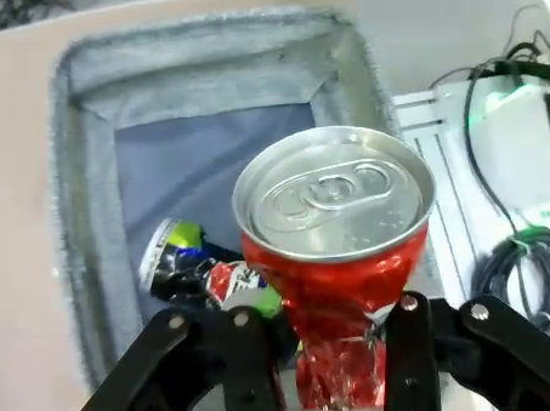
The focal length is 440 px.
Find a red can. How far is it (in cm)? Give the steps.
Pixel: (335, 203)
Opposite edges: (243, 248), (406, 282)
Span in the image = sqrt((406 - 243)^2 + (282 - 248)^2) = 167 px
Physical span ≈ 4.3 cm
Depth = focal length * physical span / span in the image = 440 * 4.3 / 167 = 11.3 cm
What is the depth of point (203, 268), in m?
0.27
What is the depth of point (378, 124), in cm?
31.2
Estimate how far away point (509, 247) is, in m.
0.50
